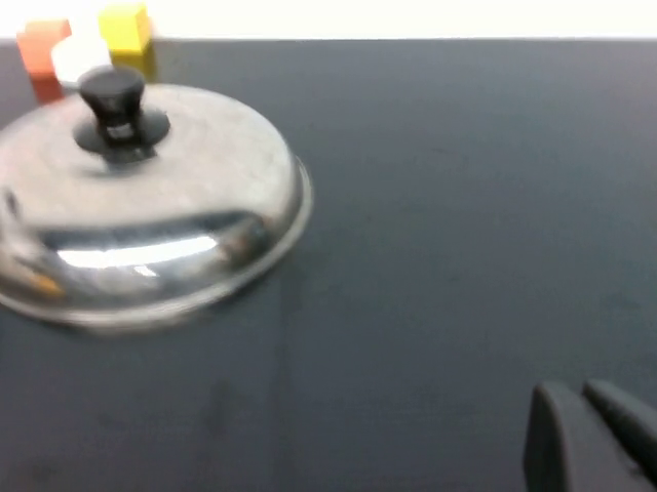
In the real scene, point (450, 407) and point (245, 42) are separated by 18 in, point to point.
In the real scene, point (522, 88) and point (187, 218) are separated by 13 in, point to point.
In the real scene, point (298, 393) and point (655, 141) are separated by 13 in, point to point.
